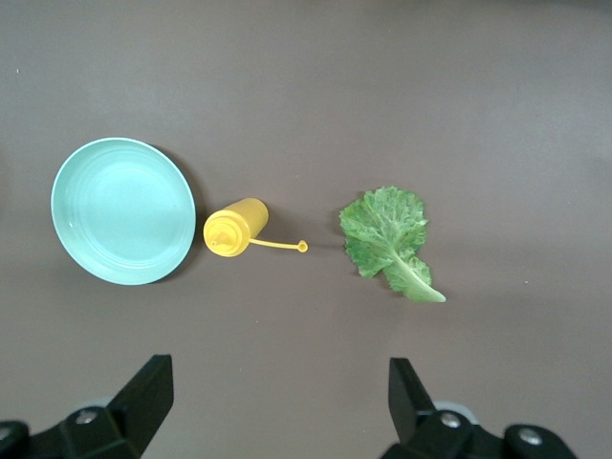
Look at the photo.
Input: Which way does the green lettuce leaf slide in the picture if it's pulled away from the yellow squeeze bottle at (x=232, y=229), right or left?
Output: right
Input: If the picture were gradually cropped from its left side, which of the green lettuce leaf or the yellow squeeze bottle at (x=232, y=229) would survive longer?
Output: the green lettuce leaf
